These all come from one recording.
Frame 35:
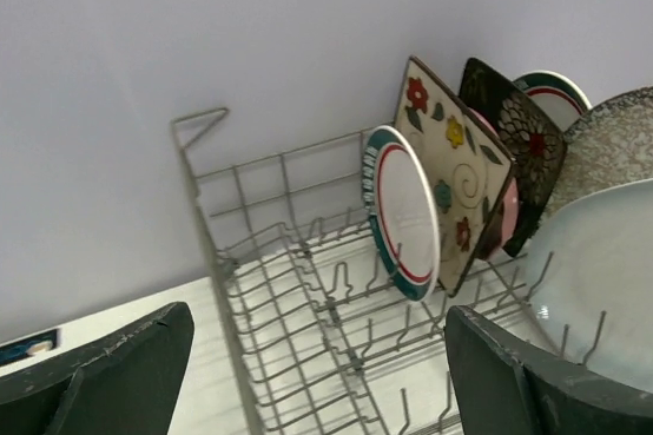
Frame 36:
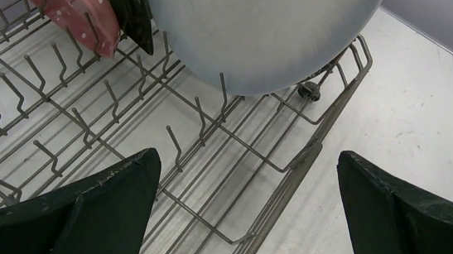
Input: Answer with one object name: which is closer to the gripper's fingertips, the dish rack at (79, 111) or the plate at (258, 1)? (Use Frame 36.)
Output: The plate.
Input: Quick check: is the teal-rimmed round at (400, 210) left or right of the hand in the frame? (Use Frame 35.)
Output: Right.
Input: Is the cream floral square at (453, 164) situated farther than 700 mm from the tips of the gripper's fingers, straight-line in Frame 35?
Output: No.
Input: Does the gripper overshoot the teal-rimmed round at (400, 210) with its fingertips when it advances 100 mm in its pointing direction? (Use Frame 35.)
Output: No.
